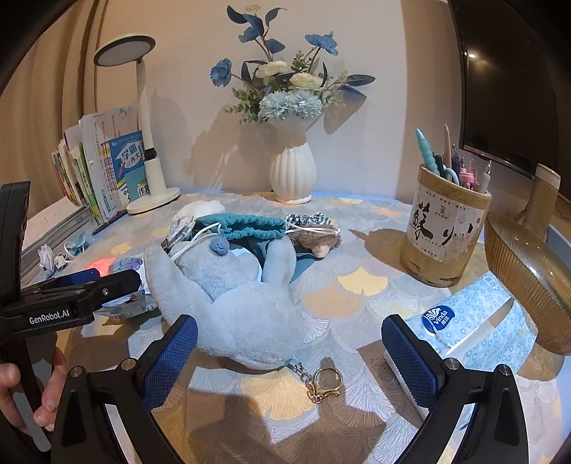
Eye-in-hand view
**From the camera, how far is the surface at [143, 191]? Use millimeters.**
Looks like 531 mm.

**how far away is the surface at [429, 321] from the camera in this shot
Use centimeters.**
Maybe 11.6 cm.

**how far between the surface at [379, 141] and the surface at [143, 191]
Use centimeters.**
They're about 64.1 cm apart.

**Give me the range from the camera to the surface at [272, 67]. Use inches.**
It's about 10.8 in away.

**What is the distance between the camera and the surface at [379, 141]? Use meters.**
Looks like 0.397 m.

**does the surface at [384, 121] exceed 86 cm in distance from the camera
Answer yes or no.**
No

